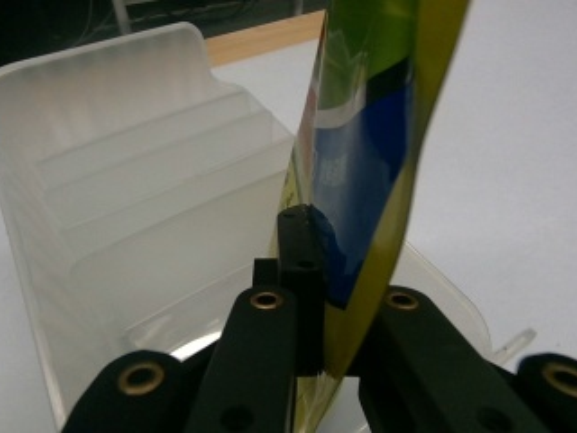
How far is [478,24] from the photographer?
0.451m

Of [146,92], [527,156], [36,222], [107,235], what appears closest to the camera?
[36,222]

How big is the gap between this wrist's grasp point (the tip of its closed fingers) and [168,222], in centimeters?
9.6

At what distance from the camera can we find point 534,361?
0.061m

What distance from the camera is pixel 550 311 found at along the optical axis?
22.1 cm

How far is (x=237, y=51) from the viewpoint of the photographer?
1.409 ft

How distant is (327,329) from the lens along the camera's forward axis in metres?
0.080

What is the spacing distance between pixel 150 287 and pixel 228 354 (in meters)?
0.150

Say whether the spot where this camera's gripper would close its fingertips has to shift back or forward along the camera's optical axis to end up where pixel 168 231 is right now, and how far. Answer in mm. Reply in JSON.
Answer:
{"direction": "forward", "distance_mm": 74}

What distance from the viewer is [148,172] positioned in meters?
0.197

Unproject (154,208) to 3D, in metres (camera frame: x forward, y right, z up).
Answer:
(0.184, -0.064, 0.004)

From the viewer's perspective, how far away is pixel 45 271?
0.443ft

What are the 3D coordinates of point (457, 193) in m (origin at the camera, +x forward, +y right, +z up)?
(0.276, 0.117, 0.016)

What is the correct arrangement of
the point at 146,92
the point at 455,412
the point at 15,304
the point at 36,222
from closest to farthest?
the point at 455,412 < the point at 36,222 < the point at 15,304 < the point at 146,92

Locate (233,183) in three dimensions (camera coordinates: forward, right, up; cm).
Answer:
(20.4, -2.9, 1.7)

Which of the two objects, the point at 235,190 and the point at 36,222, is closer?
the point at 36,222

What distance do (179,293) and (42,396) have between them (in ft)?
0.258

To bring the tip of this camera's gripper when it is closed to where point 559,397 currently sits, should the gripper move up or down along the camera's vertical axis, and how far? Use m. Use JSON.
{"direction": "down", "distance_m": 0.018}

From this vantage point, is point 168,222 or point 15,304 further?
point 15,304

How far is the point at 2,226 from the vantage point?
24.3cm

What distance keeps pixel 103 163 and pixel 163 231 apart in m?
0.049

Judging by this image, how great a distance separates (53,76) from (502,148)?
1.020 feet

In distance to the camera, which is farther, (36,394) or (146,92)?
(146,92)

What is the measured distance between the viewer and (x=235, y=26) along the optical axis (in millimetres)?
1795

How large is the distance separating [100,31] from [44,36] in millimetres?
214

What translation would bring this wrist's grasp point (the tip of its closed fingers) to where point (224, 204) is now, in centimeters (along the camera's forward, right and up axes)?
(8.0, -3.7, 1.3)

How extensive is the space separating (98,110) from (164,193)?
0.278 ft
